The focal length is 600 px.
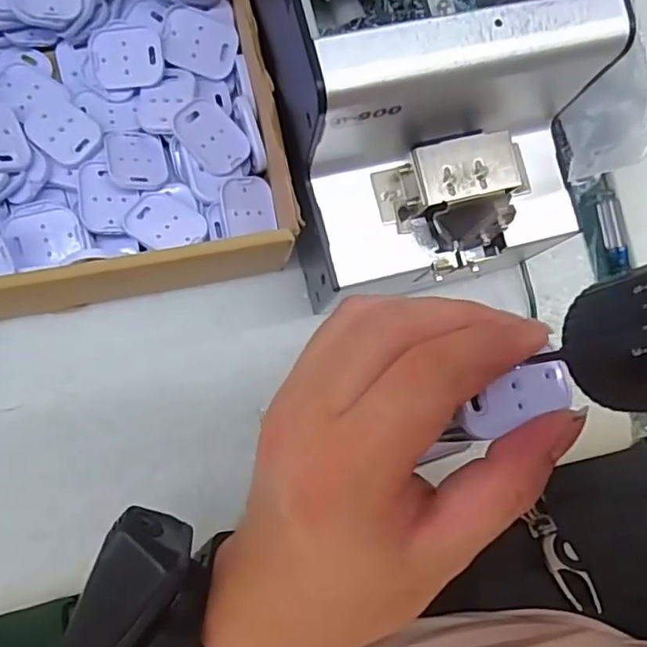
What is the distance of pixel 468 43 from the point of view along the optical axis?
22.2 centimetres

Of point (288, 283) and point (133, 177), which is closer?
point (133, 177)

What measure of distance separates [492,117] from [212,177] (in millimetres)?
143

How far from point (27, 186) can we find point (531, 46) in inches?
9.74

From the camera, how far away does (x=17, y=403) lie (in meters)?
0.312

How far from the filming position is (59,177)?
317 millimetres

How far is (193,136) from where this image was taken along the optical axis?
31.7cm

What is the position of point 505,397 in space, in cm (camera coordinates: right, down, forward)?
(5.9, 2.4, 19.5)

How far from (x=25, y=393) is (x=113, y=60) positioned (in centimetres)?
18.2

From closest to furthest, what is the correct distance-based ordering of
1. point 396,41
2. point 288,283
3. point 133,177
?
point 396,41
point 133,177
point 288,283

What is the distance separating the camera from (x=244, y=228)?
32.1 centimetres

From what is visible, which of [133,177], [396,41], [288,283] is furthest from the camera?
[288,283]

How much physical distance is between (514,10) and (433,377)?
14.6 centimetres

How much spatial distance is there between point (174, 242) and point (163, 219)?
16 mm

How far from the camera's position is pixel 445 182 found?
0.259 meters

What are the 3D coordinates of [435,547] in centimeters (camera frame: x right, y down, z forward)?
(3.5, 7.0, 18.4)

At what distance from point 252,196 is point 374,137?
7.8cm

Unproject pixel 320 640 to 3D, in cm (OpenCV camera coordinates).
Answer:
(-0.1, 10.5, 19.5)

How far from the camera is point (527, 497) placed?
0.183 meters

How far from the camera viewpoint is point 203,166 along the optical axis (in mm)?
317

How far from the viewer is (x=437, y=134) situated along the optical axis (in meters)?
0.286

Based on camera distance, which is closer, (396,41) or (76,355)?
(396,41)

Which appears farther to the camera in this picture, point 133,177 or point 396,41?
point 133,177
